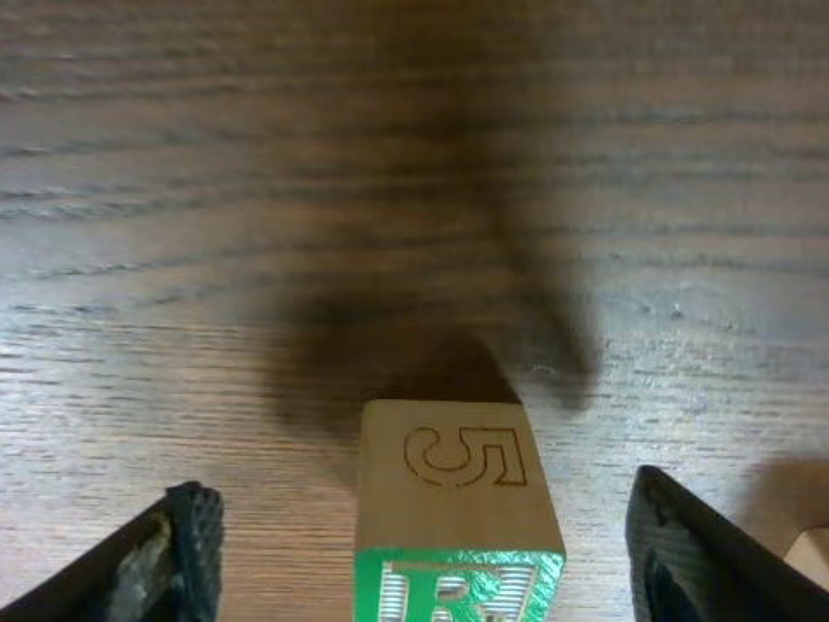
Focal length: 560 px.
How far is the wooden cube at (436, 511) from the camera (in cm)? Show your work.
True span ≈ 2.9 cm
Opposite edges: (358, 511), (553, 511)
Span in the image = 553 − 358 = 195 px
Distance = focal length × true span ÷ span in the image = 560 × 2.9 ÷ 195 = 8.3 cm
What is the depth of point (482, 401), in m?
0.10
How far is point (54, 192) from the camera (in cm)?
8.2
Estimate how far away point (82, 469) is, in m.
0.11
